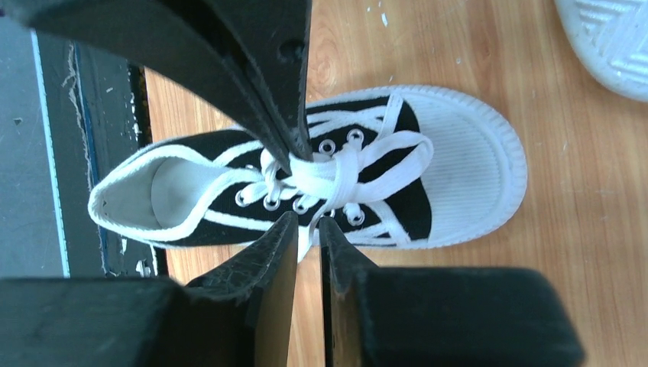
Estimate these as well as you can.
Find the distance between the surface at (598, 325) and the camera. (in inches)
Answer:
6.8 in.
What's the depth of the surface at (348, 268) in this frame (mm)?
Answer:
85 mm.
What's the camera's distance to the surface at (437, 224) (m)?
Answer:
0.161 m.
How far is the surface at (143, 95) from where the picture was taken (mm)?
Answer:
293 mm.
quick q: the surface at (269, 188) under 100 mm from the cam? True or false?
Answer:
False.
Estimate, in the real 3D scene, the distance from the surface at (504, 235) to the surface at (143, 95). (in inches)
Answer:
12.0 in.
